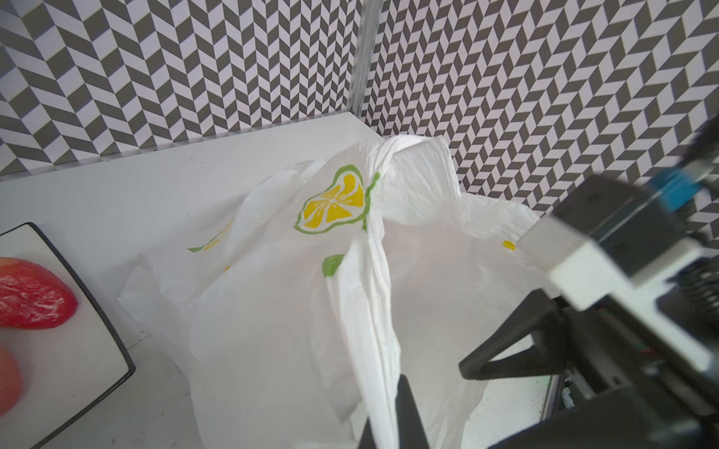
need distance the point at (597, 213) to the point at (103, 290)
[a] 0.757 metres [b] 0.442 metres
b
How far from the camera would you say the point at (597, 213) is?
[a] 0.102 metres [b] 0.056 metres [c] 0.184 metres
a
So how far away from us is the point at (578, 152) in this picture?
[a] 0.278 metres [b] 0.501 metres
b
quick check: the point at (569, 232) or the point at (182, 45) closer to cam?
[a] the point at (569, 232) [b] the point at (182, 45)
a
Which one is less deep in the scene, the point at (103, 290) or the point at (596, 419)?
[a] the point at (596, 419) [b] the point at (103, 290)
a
Is the point at (596, 83) less than 0.2 metres from the camera?
[a] Yes [b] No
b
How far would I have to move to get from the point at (596, 83) to the point at (596, 419) in a straight line?
[a] 0.288 metres [b] 0.152 metres [c] 0.546 metres [d] 1.036 metres
c
